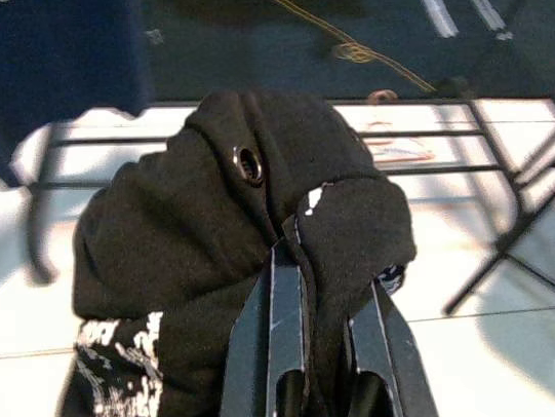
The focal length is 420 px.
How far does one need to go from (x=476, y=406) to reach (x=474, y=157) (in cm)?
59.7

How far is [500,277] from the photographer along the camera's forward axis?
34.84 inches

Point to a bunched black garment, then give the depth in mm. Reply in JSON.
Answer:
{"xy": [206, 215], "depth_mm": 116}

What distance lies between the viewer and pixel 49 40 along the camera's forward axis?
48.3cm

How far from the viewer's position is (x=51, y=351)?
705mm

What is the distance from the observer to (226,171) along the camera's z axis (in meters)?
0.115

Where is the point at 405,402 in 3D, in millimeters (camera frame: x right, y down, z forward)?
(19, 29, 64)

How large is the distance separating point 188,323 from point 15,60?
1.610ft

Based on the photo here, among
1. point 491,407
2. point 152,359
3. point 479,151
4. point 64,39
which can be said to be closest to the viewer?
point 152,359

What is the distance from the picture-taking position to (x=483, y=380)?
774 millimetres

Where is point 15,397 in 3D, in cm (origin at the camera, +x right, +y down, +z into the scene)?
(-40.8, 29.5, 66.6)

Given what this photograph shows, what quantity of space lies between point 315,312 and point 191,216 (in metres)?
0.053

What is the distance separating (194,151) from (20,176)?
56.1 centimetres

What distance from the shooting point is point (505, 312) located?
0.848 m

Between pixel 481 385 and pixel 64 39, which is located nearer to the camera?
pixel 64 39

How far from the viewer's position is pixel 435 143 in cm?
107.6

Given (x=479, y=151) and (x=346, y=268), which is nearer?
(x=346, y=268)

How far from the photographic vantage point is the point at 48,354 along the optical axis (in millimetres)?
702
